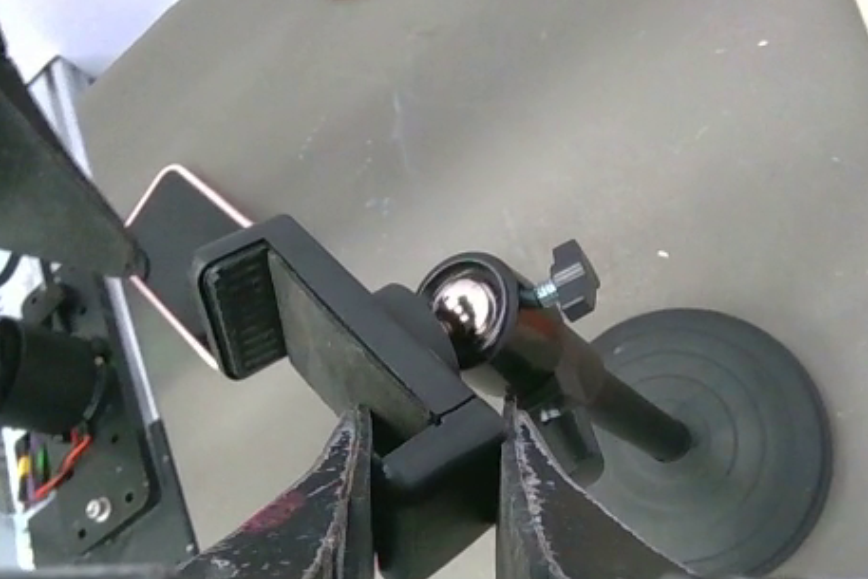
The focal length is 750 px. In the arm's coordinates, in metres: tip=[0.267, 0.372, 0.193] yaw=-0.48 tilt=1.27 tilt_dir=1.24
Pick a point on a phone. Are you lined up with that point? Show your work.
Phone: pixel (181, 215)
Going straight down, the gripper lands at: (446, 426)
Gap right in the image ~ -0.270 m
Gap up in the image ~ 0.196 m
Image right, in the arm's axes = (cos(yaw), sin(yaw)) = (cos(-0.48), sin(-0.48)) = (0.887, -0.462)
Image up, in the arm's axes = (-sin(yaw), cos(yaw)) = (0.462, 0.887)
Move = gap right * image right + gap up * image up = -0.270 * (0.887, -0.462) + 0.196 * (0.462, 0.887) = (-0.149, 0.299) m
Target = tip + move = (0.267, 0.372) + (-0.149, 0.299) = (0.118, 0.671) m
Length of the move = sqrt((-0.149)**2 + 0.299**2) = 0.334 m
Lined up (within 0.02 m)? 0.334 >= 0.02, so no
